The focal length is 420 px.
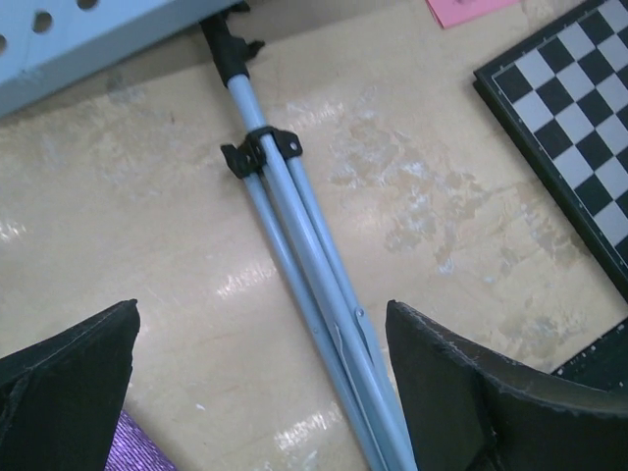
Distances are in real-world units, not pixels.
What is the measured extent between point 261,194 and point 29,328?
215mm

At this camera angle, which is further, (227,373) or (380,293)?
(380,293)

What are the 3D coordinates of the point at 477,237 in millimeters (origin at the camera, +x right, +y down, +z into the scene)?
(163, 3, 435)

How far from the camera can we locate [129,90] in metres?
0.370

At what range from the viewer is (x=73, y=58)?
1.019ft

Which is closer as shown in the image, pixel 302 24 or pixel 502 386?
pixel 502 386

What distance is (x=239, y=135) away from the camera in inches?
15.35

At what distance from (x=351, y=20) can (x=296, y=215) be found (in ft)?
0.784

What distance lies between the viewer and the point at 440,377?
101mm

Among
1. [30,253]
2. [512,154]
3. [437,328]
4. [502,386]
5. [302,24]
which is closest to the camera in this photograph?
[502,386]

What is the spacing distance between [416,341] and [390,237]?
0.976 feet

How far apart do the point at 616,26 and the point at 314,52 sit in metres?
0.363

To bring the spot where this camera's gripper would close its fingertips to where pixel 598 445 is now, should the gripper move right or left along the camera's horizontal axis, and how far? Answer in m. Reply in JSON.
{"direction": "right", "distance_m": 0.053}

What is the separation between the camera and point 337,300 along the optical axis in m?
0.345

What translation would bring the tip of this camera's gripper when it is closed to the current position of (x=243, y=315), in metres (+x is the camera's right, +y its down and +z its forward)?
(-0.043, 0.044, 0.214)

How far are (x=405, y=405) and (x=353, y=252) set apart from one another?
0.275m

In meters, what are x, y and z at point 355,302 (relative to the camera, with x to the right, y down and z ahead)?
(0.034, 0.057, 0.359)

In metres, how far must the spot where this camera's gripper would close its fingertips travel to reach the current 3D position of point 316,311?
0.225

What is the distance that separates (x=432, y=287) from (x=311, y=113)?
0.673ft

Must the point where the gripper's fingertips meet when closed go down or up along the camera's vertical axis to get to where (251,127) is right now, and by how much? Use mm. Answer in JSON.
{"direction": "up", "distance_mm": 117}

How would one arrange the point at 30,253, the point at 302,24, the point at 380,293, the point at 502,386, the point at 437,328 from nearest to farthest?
1. the point at 502,386
2. the point at 437,328
3. the point at 30,253
4. the point at 380,293
5. the point at 302,24

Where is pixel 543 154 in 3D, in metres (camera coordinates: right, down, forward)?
(0.235, -0.083, 0.449)

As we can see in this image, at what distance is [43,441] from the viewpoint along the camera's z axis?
0.083m

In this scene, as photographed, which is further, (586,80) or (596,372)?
(586,80)

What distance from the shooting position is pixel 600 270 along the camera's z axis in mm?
466

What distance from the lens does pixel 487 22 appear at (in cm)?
49.0

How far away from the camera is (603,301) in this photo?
0.460m
